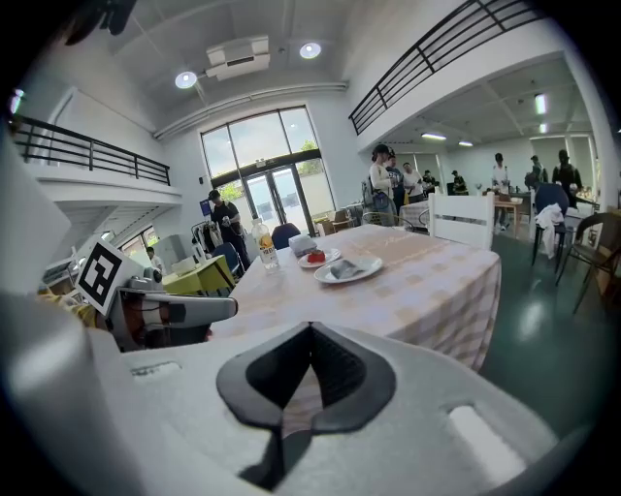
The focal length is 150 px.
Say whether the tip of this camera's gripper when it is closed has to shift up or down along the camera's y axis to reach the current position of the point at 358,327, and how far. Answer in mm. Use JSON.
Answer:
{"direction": "down", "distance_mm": 65}

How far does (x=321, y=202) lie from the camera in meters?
4.49

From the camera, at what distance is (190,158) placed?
10.398 feet

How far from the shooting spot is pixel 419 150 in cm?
386.1

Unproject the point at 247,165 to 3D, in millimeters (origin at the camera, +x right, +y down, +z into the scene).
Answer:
(-1888, -2425, 3757)

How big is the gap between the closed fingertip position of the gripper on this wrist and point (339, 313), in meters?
0.15

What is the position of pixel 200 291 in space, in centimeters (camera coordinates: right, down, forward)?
(-97.3, 37.9, 106.3)

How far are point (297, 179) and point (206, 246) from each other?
126.60 inches

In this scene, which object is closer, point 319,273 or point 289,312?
point 289,312

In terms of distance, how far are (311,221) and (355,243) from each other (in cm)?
399.8

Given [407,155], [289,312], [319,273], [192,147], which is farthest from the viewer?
[407,155]

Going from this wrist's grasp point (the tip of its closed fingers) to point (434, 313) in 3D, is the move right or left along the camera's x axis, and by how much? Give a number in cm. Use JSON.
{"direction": "right", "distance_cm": 19.2}

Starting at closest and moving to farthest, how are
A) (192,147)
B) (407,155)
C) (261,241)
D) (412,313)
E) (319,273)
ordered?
(412,313), (319,273), (261,241), (192,147), (407,155)

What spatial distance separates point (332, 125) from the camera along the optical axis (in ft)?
12.59

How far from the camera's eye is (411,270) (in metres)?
0.28

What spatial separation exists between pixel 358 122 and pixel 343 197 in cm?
257.3

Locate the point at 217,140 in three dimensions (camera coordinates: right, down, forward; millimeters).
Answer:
(-2863, -3243, 3390)

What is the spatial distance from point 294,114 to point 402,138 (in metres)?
3.45

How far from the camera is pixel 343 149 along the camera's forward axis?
406.1 cm

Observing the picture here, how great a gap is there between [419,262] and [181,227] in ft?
17.21

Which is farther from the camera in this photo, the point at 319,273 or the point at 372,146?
the point at 372,146

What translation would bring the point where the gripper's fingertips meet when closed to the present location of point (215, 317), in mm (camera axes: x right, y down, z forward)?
(-95, 21, 23)

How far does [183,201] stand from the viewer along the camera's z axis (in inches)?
132.62

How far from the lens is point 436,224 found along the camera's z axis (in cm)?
66.4

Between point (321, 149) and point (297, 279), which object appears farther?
point (321, 149)

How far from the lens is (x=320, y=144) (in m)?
3.92

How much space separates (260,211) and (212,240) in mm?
1601
